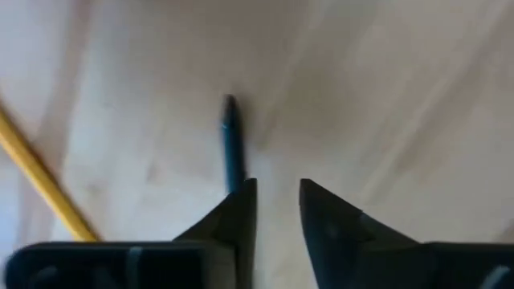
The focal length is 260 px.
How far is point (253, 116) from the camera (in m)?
0.120
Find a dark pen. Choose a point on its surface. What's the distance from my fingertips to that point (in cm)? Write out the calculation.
Where the fingertips would meet: pixel (282, 192), depth ≈ 11.0 cm
Dark pen: pixel (231, 140), depth ≈ 12.5 cm
Forward = object depth − fingertip depth = 12.5 − 11.0 = 1.5 cm
Right of the fingertips ≈ -2.3 cm
Down from the fingertips ≈ -2.2 cm
Distance = √(forward² + right² + down²) = √(1.5² + (-2.3)² + (-2.2)²) = 3.5 cm
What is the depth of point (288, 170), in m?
0.129
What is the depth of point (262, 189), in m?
0.135
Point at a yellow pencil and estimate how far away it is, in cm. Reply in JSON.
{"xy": [40, 181], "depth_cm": 14.2}
